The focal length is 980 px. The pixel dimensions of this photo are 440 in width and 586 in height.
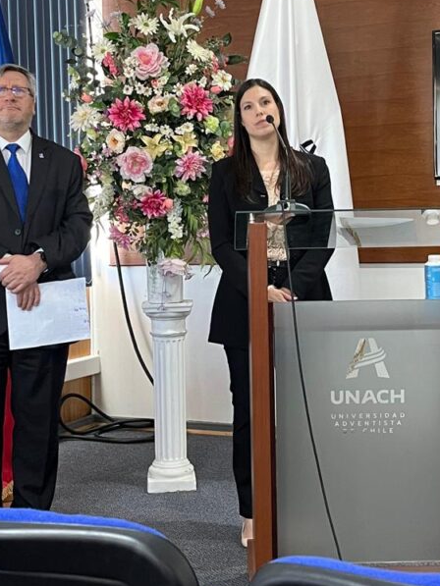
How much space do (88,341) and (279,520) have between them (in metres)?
3.31

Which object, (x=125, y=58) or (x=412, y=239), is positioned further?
(x=125, y=58)

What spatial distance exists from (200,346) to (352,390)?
10.0 ft

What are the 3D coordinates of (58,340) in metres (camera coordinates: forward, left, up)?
(3.34, 0.54, -0.16)

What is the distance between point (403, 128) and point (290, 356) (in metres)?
2.76

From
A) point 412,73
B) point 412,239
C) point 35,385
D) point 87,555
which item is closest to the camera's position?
point 87,555

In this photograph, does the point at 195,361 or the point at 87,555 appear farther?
the point at 195,361

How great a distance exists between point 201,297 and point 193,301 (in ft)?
0.16

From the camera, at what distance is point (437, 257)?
260 centimetres

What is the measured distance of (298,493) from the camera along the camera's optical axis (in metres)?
2.56

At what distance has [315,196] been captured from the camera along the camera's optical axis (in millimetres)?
3201

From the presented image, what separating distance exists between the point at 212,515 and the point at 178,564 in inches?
121

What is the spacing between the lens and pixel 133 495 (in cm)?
422

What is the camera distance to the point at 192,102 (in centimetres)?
382

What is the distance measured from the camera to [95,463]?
4786 mm

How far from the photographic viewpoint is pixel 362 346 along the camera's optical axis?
248cm

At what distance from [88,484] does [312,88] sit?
6.91ft

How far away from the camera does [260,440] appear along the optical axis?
249cm

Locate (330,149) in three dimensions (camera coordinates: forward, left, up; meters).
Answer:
(4.65, -0.53, 0.68)

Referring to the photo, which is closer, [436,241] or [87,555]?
[87,555]

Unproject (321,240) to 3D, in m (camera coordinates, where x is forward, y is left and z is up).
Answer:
(2.39, -0.25, 0.13)

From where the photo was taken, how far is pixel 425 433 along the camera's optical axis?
2.53m

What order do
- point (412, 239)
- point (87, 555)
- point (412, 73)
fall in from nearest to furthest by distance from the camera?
point (87, 555) < point (412, 239) < point (412, 73)
